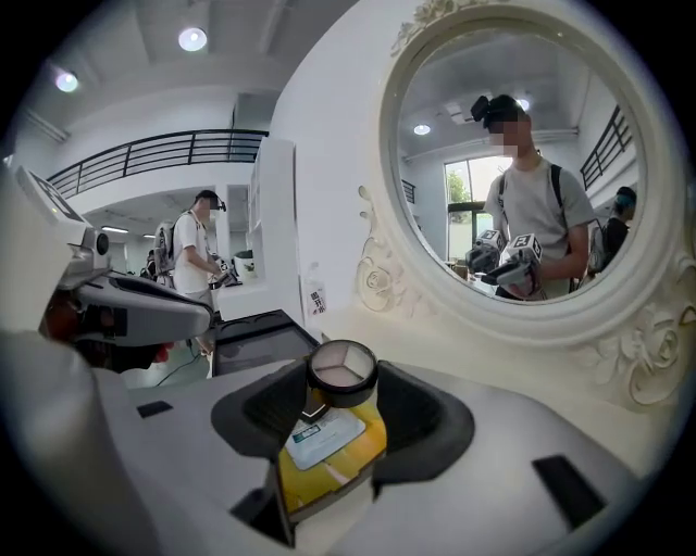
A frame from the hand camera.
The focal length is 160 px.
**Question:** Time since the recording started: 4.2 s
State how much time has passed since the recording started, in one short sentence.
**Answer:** 4.2 seconds have passed since the recording started.

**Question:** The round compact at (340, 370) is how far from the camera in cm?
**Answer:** 9.7 cm, roughly.

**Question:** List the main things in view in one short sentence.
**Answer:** A gripper holding a round black-rimmed item, a yellow packet, an ornate oval mirror, a black tray, people with backpacks and a railing are in view.

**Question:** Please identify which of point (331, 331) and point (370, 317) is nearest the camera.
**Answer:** The nearer one is point (331, 331).

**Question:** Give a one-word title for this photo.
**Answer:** Reflection

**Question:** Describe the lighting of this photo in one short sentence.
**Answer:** The room is evenly lit by ceiling lights, with bright daylight in the window seen in the mirror.

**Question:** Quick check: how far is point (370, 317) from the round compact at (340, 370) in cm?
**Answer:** approx 31.3 cm

